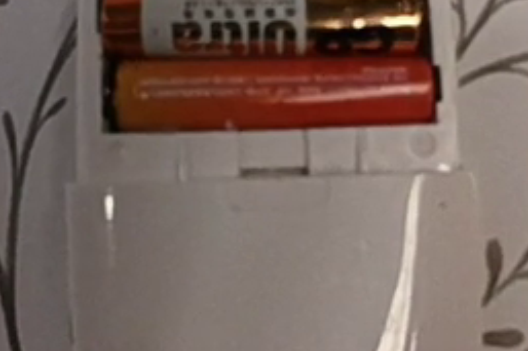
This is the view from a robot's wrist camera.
Prompt: If the image were flipped so that left becomes right, which side of the orange battery at [161, 95] would the white casing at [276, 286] be on, left or right?
Response: left

Prompt: Supposing the image were spun a quarter turn four times, would the orange battery at [161, 95] lie to the right or left of the white casing?
Response: left

Prompt: Suppose the photo is turned upside down. Does the orange battery at [161, 95] end up nearer the bottom than the white casing?
Response: yes

